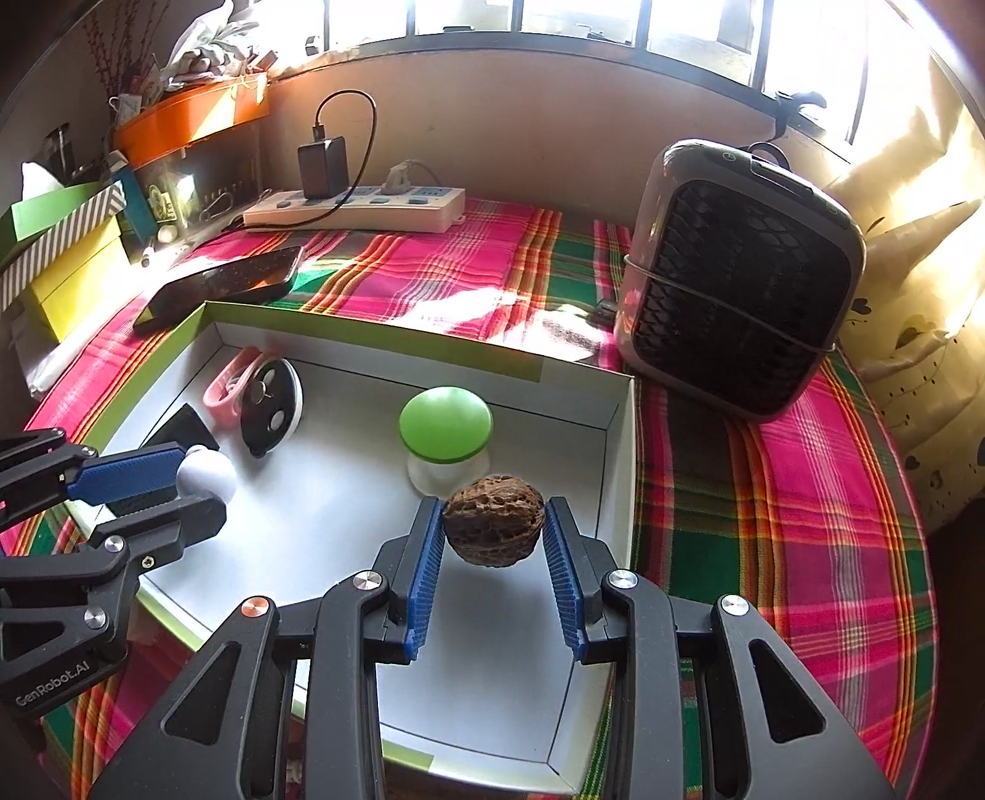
**Question:** Not the length, the width: how wide is the walnut located at x=494, y=517? Roughly is fine. Say it as you would aloud.
**Answer:** One inch

**Question:** Which is further into the scene, the pink clip located at x=223, y=396 or the walnut located at x=494, y=517?
**Answer:** The pink clip

**Question:** Along the viewing direction, how far away is the box located at x=494, y=704? Roughly is fine. Say it as you would aloud.
**Answer:** Four inches

